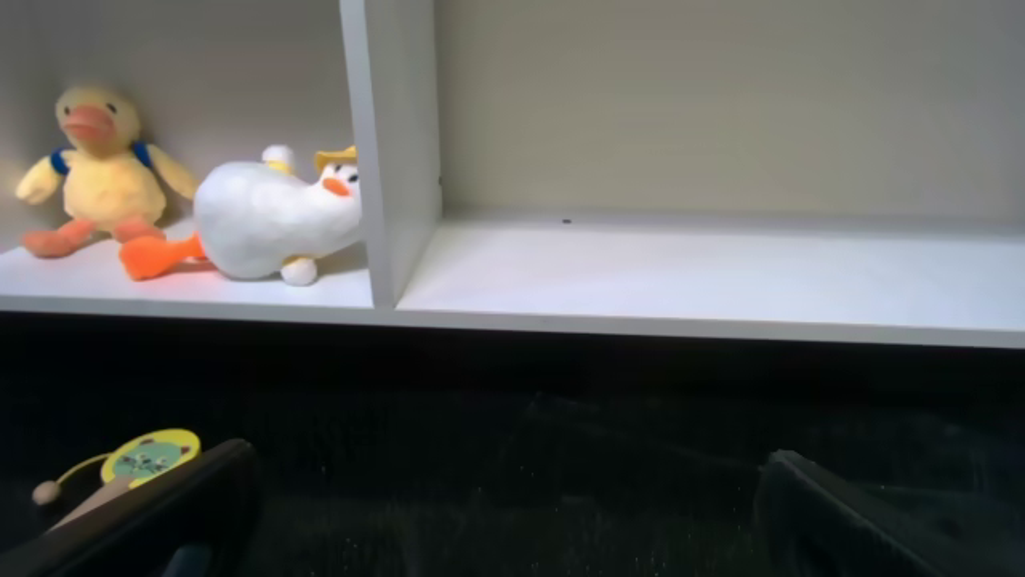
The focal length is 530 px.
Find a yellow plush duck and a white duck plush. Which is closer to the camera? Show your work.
Yellow plush duck: at (116, 201), depth ≈ 39.0 cm
White duck plush: at (276, 221), depth ≈ 34.1 cm
Comparison: 34.1 < 39.0
Closer to the camera: white duck plush
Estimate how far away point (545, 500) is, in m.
0.302
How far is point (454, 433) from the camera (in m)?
0.352
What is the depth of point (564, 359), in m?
0.426
